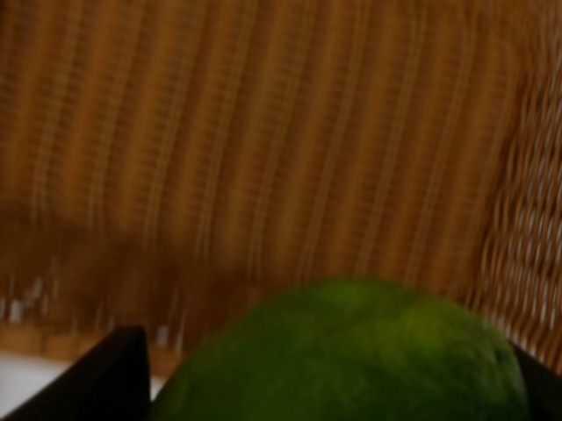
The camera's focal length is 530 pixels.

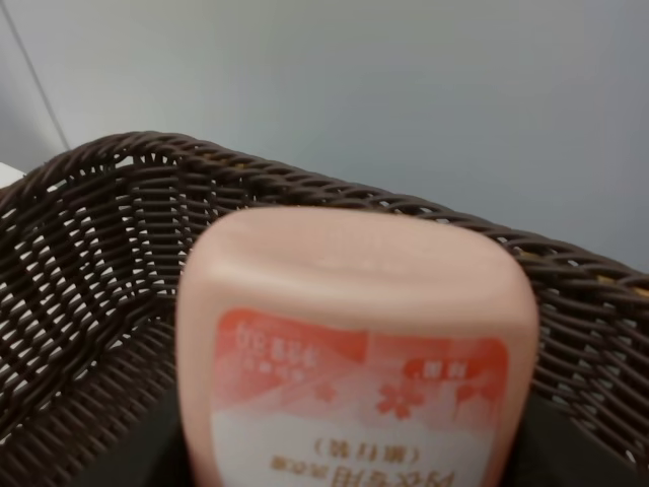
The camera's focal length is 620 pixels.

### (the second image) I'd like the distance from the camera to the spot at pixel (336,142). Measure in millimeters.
408

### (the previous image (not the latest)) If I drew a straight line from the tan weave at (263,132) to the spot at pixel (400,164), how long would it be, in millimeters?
70

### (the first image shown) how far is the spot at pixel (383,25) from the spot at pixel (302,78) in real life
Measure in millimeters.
47

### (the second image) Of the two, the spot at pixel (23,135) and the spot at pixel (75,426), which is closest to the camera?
spot at pixel (75,426)

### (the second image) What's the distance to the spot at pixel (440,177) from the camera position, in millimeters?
381

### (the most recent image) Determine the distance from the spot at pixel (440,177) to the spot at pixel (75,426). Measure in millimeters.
243

